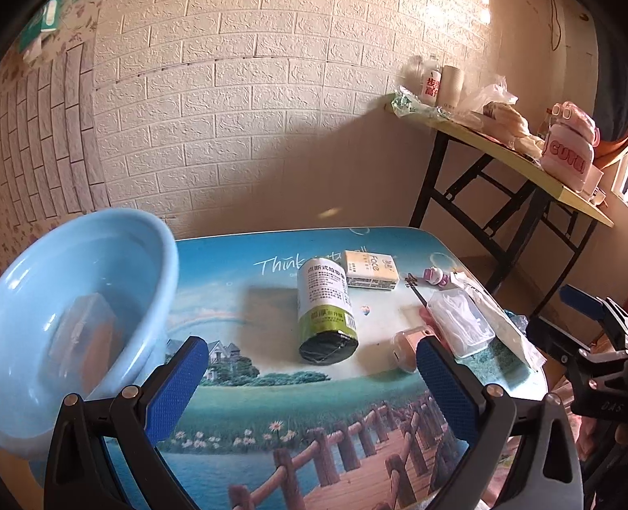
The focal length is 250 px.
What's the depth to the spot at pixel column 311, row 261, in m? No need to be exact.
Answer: It's about 0.24 m away.
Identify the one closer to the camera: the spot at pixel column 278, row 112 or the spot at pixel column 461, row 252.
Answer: That would be the spot at pixel column 278, row 112.
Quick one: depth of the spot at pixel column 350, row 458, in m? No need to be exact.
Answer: Estimated at 0.13 m.
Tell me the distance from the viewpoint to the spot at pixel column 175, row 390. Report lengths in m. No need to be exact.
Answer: Roughly 0.07 m.
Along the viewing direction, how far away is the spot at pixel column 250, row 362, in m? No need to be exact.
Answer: It's roughly 0.19 m from the lens.
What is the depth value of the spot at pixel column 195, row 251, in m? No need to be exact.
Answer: 0.31 m.
